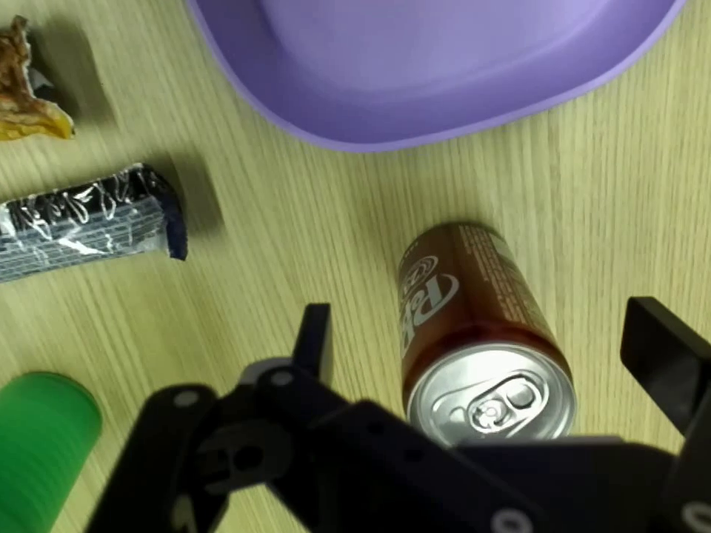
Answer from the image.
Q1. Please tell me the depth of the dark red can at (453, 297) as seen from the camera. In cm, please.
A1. Roughly 20.0 centimetres.

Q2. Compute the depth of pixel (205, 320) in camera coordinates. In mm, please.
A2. Roughly 288 millimetres.

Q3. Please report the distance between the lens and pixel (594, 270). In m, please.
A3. Roughly 0.264 metres.

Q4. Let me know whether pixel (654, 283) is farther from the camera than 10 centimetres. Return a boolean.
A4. True

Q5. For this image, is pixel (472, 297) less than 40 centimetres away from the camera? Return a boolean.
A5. True

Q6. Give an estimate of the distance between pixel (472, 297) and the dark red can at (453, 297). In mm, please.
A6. Roughly 7 millimetres.

